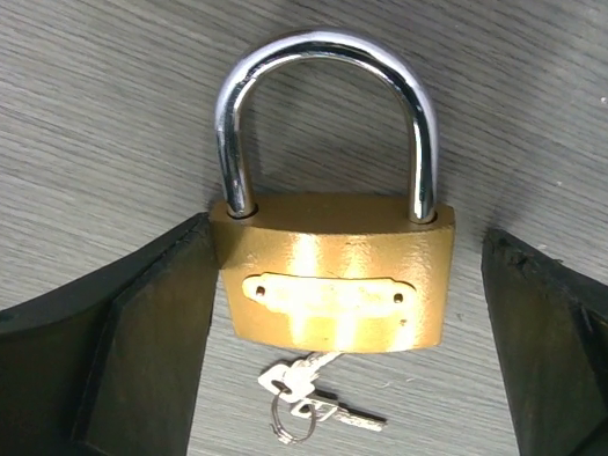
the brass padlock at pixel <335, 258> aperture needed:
5.6 cm
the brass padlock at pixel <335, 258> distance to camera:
12.9 cm
